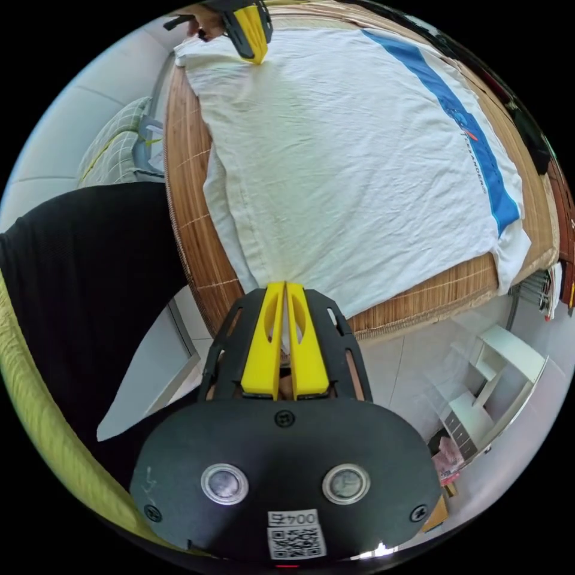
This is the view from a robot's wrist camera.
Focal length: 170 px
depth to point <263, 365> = 6.7 centimeters
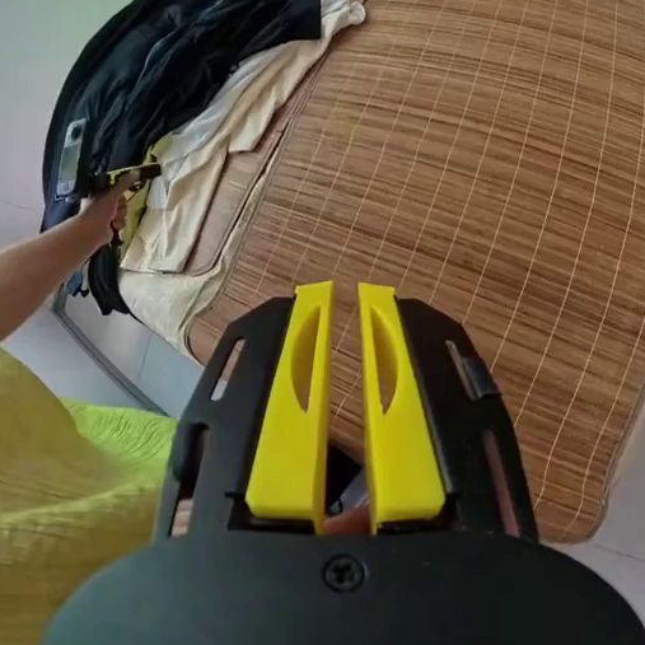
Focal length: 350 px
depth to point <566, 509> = 38.9 centimeters
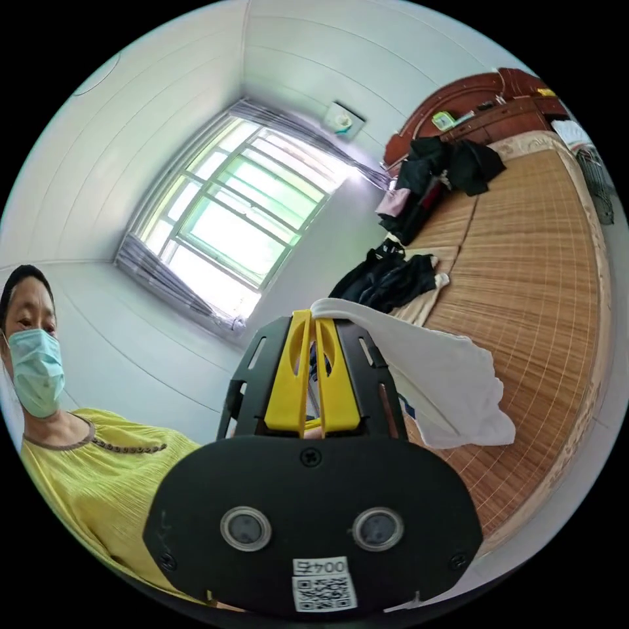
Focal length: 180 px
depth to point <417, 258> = 89.6 centimeters
